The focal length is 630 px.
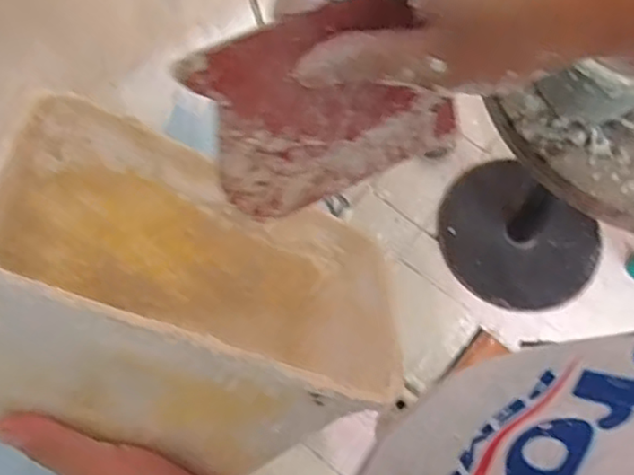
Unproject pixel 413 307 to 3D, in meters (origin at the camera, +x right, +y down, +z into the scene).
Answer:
(0.239, 0.172, 1.537)

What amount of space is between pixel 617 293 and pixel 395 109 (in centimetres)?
146.2

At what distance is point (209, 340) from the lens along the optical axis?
0.825 ft

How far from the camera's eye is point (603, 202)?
0.854 m

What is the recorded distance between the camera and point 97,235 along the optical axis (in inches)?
13.61

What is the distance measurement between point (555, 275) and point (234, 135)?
58.39 inches

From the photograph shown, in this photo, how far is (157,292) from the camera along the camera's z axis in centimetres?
37.9

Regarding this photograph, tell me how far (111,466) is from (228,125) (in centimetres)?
17.6

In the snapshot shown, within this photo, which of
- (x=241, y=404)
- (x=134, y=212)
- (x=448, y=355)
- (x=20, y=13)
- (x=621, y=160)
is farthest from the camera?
(x=448, y=355)

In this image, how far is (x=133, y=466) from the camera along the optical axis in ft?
1.047

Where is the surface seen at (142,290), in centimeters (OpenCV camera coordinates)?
(-10.3, 3.2, 37.8)

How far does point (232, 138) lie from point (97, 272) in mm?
128

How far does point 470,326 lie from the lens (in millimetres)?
1540

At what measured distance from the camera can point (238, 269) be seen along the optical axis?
14.40 inches

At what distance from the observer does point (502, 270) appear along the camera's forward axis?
1.635 meters

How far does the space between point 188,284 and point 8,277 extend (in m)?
0.153

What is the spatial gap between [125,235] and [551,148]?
2.321 ft

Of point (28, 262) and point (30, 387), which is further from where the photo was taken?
point (28, 262)

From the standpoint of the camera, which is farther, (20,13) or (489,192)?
(489,192)

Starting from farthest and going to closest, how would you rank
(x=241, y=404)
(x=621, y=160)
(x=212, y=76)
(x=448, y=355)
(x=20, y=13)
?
(x=448, y=355)
(x=621, y=160)
(x=20, y=13)
(x=241, y=404)
(x=212, y=76)

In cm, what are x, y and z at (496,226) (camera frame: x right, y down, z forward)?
(46.2, -2.7, 160.5)

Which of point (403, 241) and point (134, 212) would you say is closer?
point (134, 212)

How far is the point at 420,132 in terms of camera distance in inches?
12.80
